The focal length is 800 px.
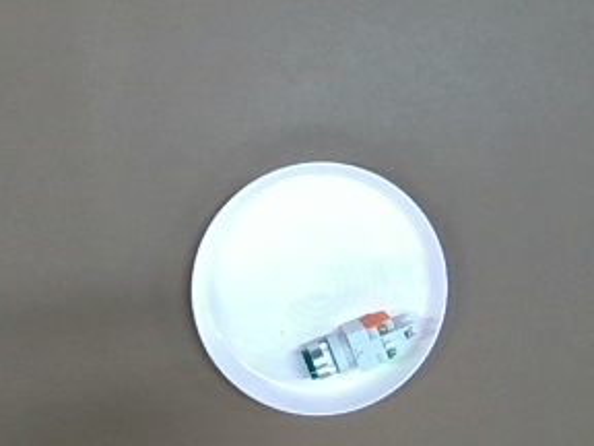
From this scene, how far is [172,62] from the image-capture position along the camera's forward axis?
0.578m

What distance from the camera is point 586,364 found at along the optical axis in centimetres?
61.7

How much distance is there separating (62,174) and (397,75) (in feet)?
0.827

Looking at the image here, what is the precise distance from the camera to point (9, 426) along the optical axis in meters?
0.582

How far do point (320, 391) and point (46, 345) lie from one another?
0.683 feet

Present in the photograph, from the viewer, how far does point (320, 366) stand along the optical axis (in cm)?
57.6

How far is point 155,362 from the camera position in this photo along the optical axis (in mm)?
589

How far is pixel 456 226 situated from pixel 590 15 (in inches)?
6.90

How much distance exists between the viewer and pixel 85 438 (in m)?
0.587

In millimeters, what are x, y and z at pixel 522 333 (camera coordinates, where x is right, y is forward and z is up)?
(167, 611, -84)

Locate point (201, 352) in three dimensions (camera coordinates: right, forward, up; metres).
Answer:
(-0.073, 0.592, -0.097)

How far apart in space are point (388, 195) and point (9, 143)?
27.8cm

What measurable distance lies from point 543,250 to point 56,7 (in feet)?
1.299

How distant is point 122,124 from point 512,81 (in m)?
0.283

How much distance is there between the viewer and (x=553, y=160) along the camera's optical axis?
605mm

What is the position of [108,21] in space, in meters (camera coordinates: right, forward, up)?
(-0.136, 0.572, 0.143)

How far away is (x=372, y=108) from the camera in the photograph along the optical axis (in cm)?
59.2

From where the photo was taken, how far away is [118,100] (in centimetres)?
57.6
